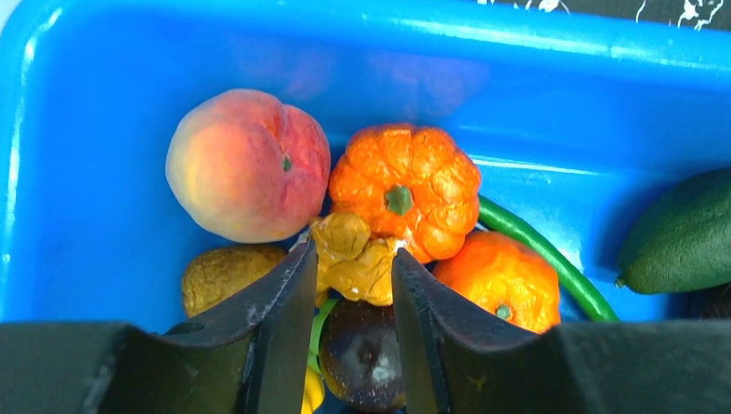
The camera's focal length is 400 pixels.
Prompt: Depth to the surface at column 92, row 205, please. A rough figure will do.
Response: 15cm

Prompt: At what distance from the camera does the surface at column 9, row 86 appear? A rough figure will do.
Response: 12cm

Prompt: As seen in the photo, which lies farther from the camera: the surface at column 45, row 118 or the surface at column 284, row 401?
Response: The surface at column 45, row 118

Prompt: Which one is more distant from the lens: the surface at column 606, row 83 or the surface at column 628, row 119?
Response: The surface at column 628, row 119

